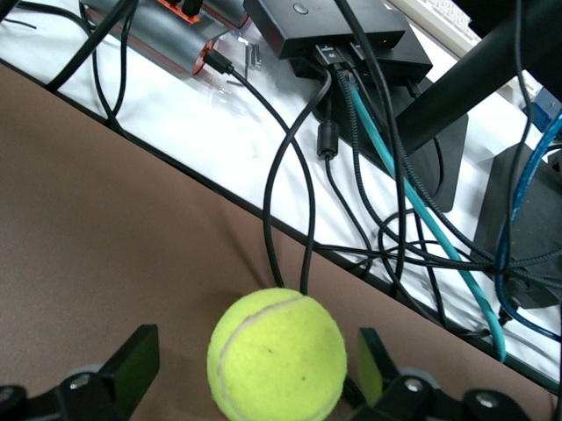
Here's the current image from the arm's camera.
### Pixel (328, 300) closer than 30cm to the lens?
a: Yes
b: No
a

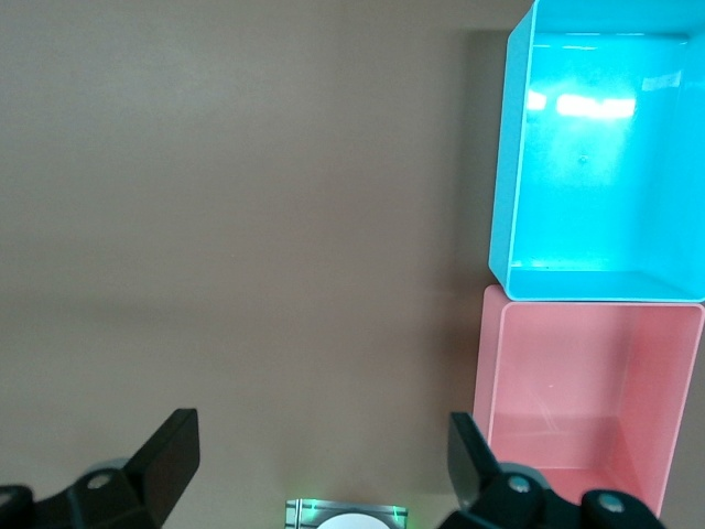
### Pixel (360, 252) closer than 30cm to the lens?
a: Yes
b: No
b

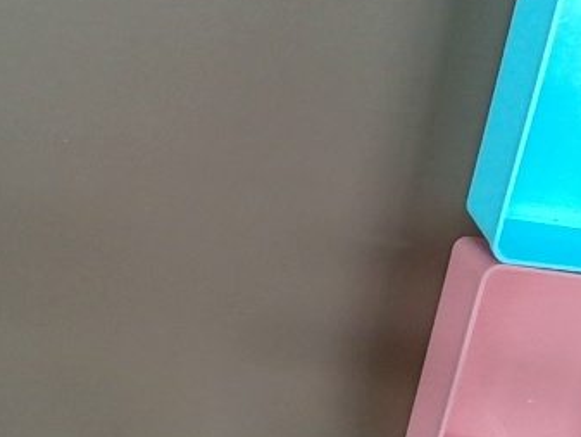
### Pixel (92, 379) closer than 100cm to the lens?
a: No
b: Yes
b

